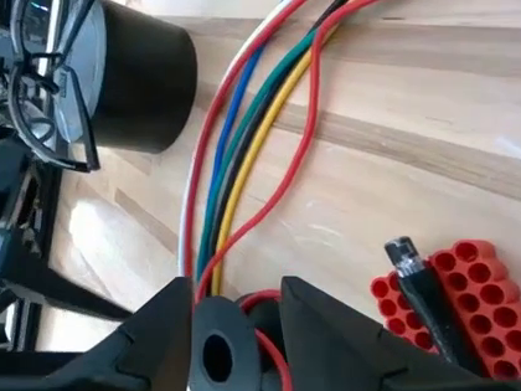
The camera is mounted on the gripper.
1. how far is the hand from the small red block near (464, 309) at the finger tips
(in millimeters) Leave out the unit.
91
